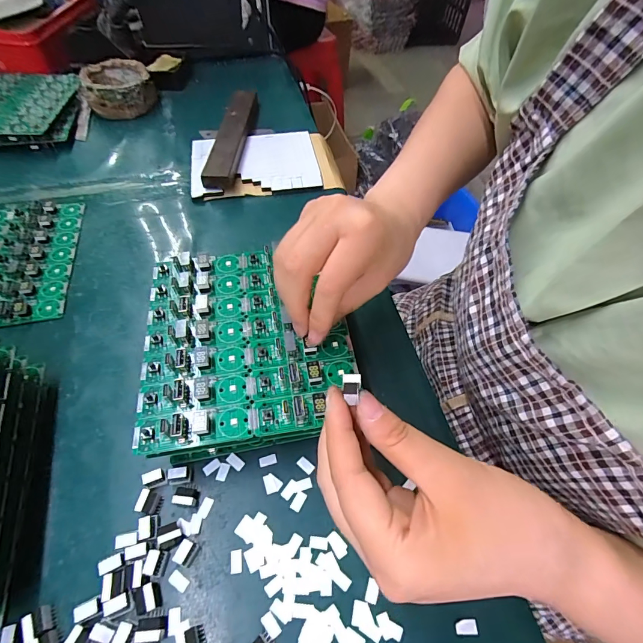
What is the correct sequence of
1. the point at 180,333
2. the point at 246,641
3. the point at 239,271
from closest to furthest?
the point at 246,641, the point at 180,333, the point at 239,271

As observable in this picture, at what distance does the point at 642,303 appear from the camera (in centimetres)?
14.4

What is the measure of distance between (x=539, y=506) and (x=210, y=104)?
1.908ft

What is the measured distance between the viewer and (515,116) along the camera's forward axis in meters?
0.22

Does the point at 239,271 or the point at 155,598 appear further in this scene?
the point at 239,271

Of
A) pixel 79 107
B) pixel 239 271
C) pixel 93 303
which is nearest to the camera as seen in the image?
pixel 239 271

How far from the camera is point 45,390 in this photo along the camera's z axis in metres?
0.27

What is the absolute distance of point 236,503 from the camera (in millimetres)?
235

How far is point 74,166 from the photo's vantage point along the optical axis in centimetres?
42.7

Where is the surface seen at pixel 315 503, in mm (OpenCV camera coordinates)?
(-4, 115, 235)

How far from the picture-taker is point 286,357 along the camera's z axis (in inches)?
9.70

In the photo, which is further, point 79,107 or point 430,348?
point 79,107

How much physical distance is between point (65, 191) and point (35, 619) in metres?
0.38

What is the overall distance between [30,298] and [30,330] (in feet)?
0.10

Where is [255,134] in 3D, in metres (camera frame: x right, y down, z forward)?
(-0.083, -0.234, 0.469)

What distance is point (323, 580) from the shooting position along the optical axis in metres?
0.21

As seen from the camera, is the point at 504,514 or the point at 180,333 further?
the point at 180,333

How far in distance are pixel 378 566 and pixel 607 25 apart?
24.8 cm

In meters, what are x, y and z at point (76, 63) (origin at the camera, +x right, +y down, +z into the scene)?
(-0.335, -0.353, 0.510)

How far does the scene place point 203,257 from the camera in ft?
0.93

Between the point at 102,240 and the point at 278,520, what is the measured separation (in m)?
0.31

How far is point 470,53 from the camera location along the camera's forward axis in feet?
1.05
